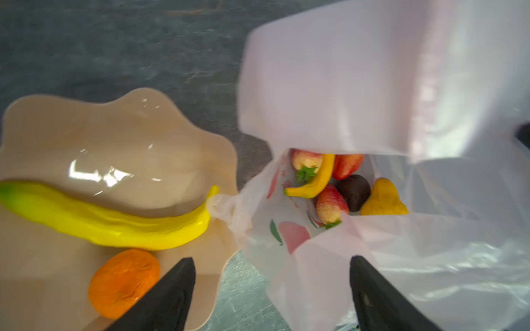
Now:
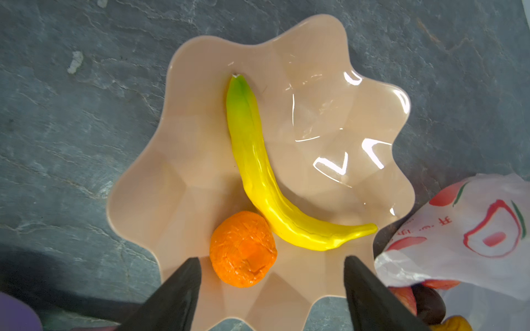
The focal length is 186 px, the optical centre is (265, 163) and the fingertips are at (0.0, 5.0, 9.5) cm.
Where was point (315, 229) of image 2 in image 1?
[185, 221]
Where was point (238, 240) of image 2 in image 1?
[102, 284]
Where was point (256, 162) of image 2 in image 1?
[79, 223]
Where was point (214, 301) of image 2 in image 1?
out of view
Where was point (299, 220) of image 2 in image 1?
[167, 226]
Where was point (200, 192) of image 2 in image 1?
[67, 271]
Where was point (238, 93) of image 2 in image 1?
[5, 196]
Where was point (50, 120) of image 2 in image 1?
out of view
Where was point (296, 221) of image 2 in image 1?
[162, 230]
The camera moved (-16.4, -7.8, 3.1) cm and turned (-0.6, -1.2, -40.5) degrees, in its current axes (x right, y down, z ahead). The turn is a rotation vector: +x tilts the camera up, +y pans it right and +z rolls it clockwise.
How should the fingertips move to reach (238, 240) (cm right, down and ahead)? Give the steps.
Match in image 1: (102, 284)
Lens distortion: small
With the camera's turn undone = (102, 284) rotated by (0.6, 1.2, 40.5) degrees = (71, 149)
Shift in x = 71 - 238 = -167 px
Pixels from centre = 71 - 265 = -194 px
Depth = (focal length * move right - pixels from centre * move ahead) / shift = (186 * (-16.4) - (-194) * 3.1) / (-167) = (-3050.4 - (-601.4)) / (-167) = -2449 / (-167) = 14.7 cm
Right of the camera: about -2.2 cm
Down from the camera: about 5.7 cm
Offset = (right, down, depth) - fingertips = (-2.2, 5.7, 14.7) - (0.0, 5.0, 9.5) = (-2.2, 0.7, 5.2) cm
Between the fingers? no
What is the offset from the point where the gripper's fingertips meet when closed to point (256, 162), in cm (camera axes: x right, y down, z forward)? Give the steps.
Match in image 1: (79, 223)
Lens distortion: small
With the camera's turn undone = (79, 223) rotated by (0.6, 1.2, 40.5) degrees = (92, 89)
Shift in x = 92 - 256 = -164 px
Pixels from centre = 92 - 265 = -173 px
Depth = (focal length * move right - pixels from centre * move ahead) / shift = (186 * (-16.4) - (-173) * 3.1) / (-164) = (-3050.4 - (-536.3)) / (-164) = -2514.1 / (-164) = 15.3 cm
Right of the camera = (x - centre x) * depth / focal length = (256 - 265) * 15.3 / 186 = -0.7 cm
Down from the camera = (y - centre y) * depth / focal length = (162 - 163) * 15.3 / 186 = -0.1 cm
Offset = (right, down, depth) - fingertips = (-0.7, -0.1, 15.3) - (0.0, 5.0, 9.5) = (-0.7, -5.1, 5.8) cm
Between the fingers? no
